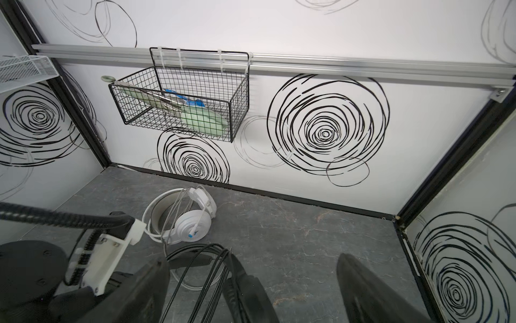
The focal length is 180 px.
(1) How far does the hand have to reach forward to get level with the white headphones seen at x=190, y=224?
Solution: 11.7 in
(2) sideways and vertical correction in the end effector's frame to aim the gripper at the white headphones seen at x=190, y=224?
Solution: Left: 6.2 in, then down: 10.7 in
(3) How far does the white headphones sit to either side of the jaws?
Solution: Left: 6.2 in
